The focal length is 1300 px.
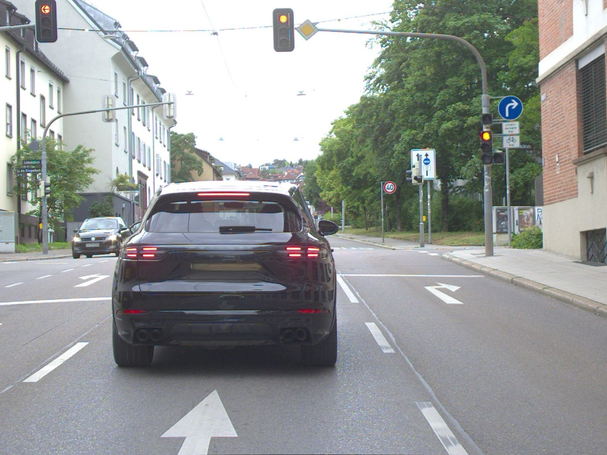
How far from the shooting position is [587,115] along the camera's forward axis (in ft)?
92.8

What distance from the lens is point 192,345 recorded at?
35.1ft

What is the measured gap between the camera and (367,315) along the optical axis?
17.0 m

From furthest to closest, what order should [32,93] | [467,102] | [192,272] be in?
[32,93], [467,102], [192,272]

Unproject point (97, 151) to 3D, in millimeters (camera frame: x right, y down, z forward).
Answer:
(-10351, -3785, 65276)

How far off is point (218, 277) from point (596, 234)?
1868 centimetres

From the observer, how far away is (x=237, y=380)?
1089cm

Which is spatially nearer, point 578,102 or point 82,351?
point 82,351

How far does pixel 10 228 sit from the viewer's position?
50.9 meters

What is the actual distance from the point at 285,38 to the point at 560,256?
8334 mm

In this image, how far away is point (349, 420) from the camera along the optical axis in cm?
908

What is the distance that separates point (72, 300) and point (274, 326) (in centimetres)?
990

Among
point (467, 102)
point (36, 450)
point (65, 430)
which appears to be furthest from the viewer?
point (467, 102)

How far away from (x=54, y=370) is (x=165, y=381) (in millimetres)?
1290

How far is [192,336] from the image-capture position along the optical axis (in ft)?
34.7

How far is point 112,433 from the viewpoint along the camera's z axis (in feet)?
27.9

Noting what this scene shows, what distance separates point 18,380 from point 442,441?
4.20m

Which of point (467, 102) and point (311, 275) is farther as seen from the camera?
point (467, 102)

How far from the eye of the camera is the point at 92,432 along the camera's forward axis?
8.61 meters

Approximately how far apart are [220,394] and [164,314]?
0.89m

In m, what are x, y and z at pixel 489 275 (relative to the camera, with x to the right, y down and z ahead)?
(3.81, 0.98, 26.68)

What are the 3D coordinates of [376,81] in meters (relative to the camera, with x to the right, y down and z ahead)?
(3.67, -7.24, 64.94)

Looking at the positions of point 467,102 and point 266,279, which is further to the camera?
point 467,102
